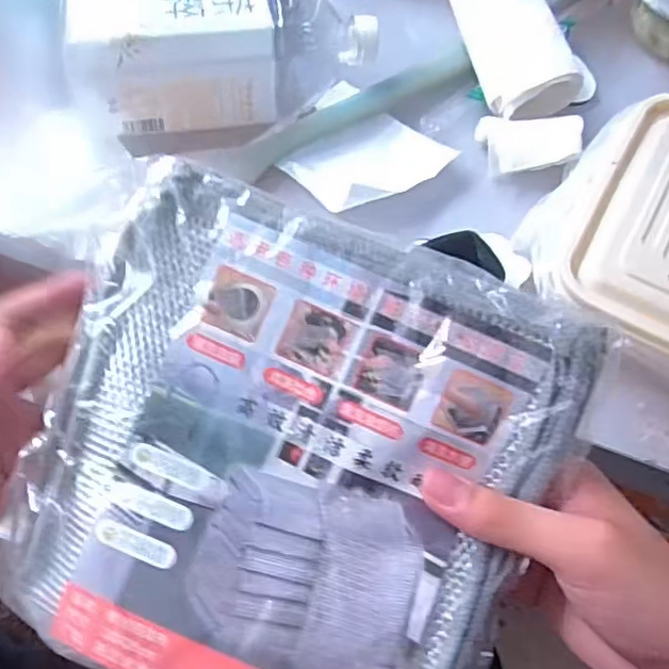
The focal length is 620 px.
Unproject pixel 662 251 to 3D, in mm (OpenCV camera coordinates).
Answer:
(186, -45, 383)

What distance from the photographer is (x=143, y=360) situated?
0.254 metres

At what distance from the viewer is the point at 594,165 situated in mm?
421

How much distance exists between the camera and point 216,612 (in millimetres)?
230

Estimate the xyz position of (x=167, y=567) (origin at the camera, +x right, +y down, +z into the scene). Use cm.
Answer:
(-6.5, 9.1, 23.1)

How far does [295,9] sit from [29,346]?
0.895 ft

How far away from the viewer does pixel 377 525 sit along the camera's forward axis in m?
0.251

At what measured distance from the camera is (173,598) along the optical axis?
0.751 feet

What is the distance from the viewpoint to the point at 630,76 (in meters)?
0.525

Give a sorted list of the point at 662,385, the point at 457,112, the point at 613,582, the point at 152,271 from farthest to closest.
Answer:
the point at 457,112
the point at 662,385
the point at 152,271
the point at 613,582

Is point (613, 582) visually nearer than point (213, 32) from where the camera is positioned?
Yes

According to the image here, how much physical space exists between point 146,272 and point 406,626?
177mm

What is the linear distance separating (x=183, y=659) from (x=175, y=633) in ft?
0.036

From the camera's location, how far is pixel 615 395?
373 millimetres

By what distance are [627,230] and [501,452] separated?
0.671ft

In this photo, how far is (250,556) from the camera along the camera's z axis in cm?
23.8

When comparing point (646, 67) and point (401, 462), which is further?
point (646, 67)

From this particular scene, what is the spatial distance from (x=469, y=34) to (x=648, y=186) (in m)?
0.173

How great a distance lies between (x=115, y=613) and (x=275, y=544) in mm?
68

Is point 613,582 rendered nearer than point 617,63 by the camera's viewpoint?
Yes

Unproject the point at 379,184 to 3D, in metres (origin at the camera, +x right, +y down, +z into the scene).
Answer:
(0.029, -0.098, 0.432)

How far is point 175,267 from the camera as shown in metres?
0.253

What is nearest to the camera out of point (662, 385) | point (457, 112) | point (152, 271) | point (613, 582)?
point (613, 582)
